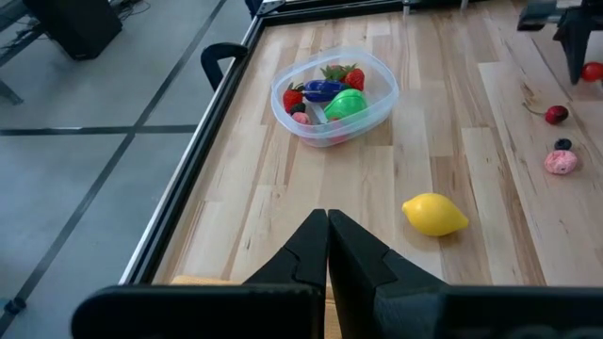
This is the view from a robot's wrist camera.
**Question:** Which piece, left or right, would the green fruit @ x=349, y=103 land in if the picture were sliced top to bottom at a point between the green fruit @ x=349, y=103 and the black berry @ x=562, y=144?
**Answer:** Left.

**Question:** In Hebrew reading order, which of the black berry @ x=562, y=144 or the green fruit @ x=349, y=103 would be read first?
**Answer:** The black berry.

